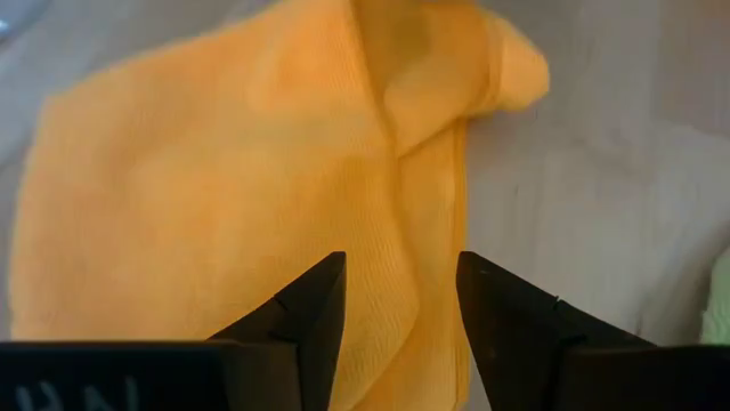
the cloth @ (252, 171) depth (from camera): 16.3 centimeters.
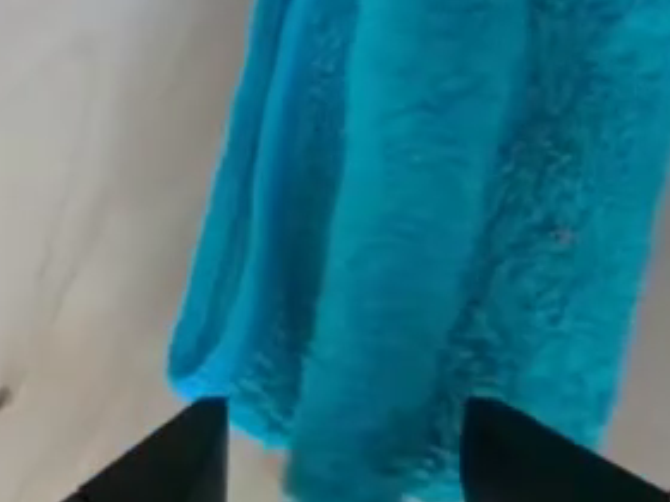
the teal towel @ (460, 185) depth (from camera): 11.8 centimeters.
